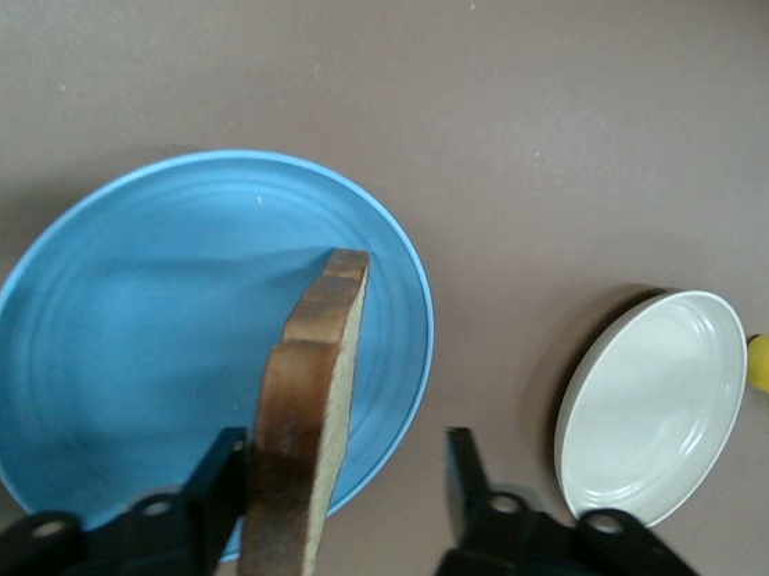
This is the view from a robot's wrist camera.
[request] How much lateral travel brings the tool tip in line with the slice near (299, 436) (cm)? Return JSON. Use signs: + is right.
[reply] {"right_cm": -1.1}
